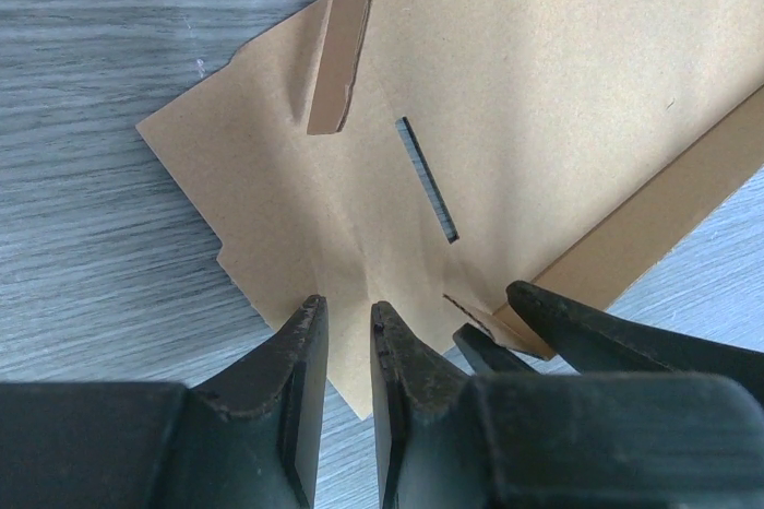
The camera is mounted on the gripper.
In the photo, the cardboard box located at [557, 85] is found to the right of the gripper.
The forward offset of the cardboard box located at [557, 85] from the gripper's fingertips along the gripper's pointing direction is 7.1 centimeters.
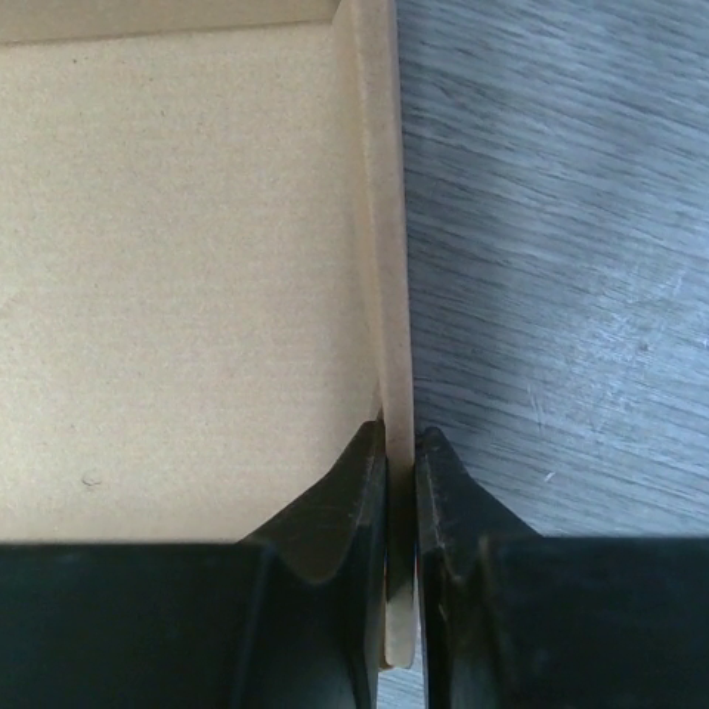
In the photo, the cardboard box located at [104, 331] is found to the left of the gripper.
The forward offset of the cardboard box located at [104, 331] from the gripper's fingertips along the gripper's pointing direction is 1.9 centimeters.
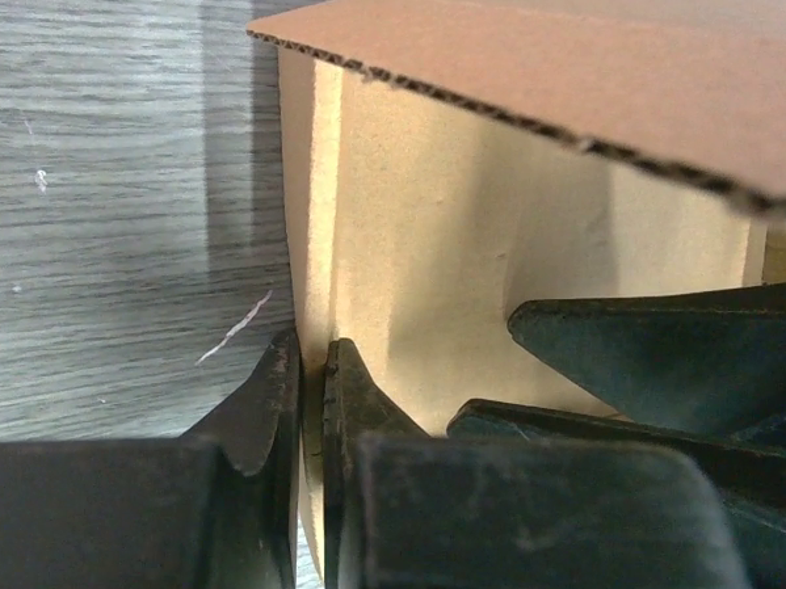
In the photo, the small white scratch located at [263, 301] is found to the left of the gripper.
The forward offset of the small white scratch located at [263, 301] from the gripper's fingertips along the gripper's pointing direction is 0.7 centimeters.
